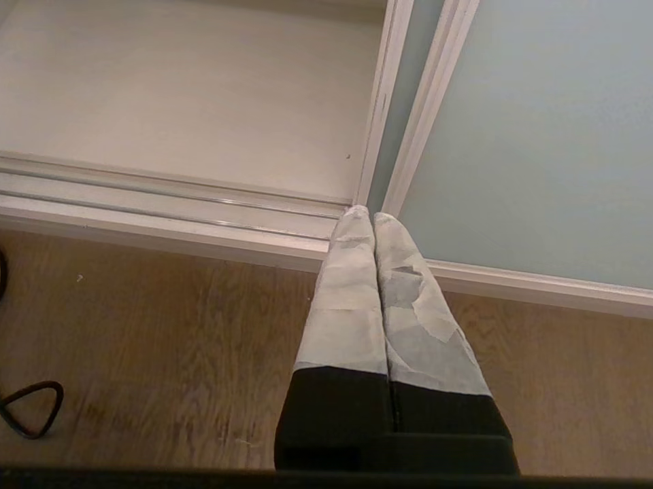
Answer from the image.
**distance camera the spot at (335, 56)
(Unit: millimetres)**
857 millimetres.

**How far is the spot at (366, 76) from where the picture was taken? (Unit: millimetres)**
838 millimetres.

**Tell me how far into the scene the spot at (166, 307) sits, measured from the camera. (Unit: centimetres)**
71.7 centimetres.

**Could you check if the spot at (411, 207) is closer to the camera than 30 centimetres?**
No.

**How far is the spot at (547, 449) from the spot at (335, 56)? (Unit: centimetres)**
77.8 centimetres.

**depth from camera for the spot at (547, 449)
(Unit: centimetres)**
65.7 centimetres.

